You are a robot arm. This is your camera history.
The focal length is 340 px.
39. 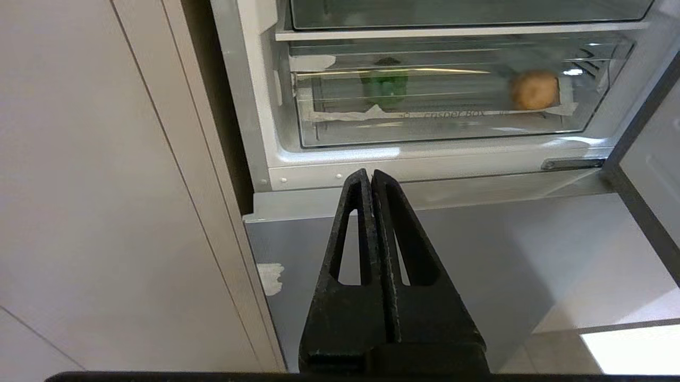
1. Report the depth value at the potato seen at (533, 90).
I'd estimate 18.1 inches.
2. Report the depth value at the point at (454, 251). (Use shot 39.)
Estimated at 19.9 inches.
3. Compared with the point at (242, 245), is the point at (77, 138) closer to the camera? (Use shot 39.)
yes
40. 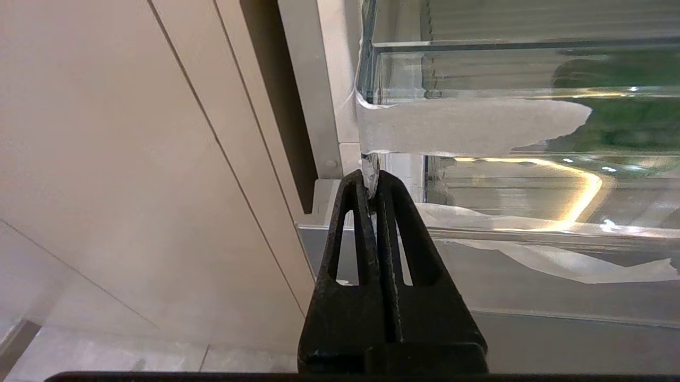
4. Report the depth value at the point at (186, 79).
Around 10.3 inches.
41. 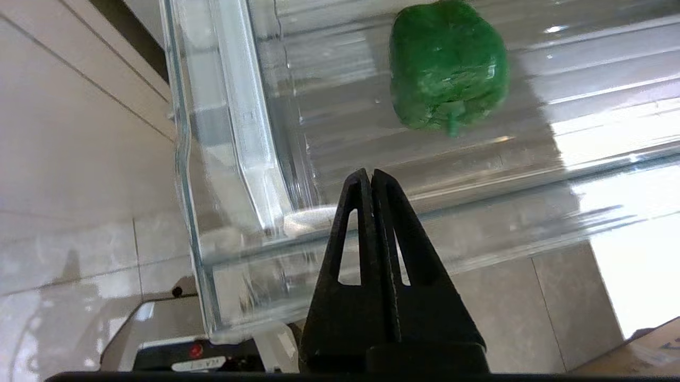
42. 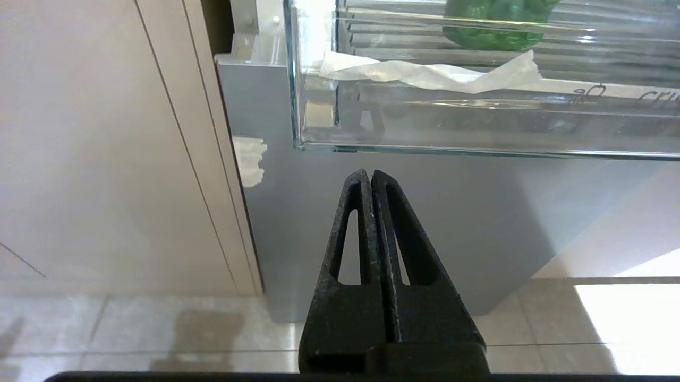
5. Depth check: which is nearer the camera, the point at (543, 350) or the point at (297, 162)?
The point at (297, 162) sits closer.
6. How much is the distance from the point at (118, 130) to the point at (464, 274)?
Somewhere around 24.8 inches.
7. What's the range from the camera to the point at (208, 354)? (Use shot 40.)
I'd say 37.2 inches.
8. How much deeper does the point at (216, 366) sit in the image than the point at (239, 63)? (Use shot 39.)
The point at (216, 366) sits 19.6 inches further back.
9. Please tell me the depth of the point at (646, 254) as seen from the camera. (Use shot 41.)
Approximately 39.3 inches.
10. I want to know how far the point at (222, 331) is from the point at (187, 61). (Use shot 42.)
About 28.9 inches.
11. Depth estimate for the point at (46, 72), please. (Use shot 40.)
Depth: 10.5 inches.
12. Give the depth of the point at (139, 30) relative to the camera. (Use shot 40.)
Estimated at 9.3 inches.
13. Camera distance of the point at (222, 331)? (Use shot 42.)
Roughly 34.9 inches from the viewpoint.
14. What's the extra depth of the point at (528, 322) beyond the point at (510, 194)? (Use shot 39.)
Roughly 10.4 inches.
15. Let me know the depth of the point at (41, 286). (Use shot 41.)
The point at (41, 286) sits about 42.2 inches away.
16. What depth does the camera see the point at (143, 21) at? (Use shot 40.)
Looks like 9.1 inches.
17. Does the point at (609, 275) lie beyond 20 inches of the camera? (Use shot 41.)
yes
